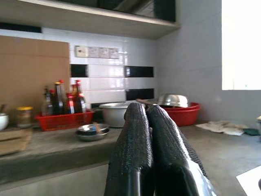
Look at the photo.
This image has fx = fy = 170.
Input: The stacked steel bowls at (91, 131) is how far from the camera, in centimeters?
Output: ~70.1 cm
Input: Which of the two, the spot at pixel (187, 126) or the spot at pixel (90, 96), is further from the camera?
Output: The spot at pixel (90, 96)
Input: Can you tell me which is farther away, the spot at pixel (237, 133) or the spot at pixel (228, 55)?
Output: The spot at pixel (228, 55)
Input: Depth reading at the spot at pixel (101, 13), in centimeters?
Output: ~92.0 cm
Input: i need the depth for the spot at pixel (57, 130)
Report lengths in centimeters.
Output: ~90.6 cm
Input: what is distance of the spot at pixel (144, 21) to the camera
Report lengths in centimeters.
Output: ~104.0 cm
